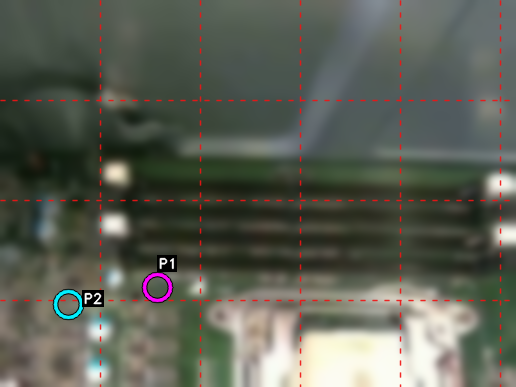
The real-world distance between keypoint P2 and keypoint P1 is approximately 3.4 centimeters.
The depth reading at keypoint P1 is 21.3 centimeters.
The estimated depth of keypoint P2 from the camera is 20.6 centimeters.
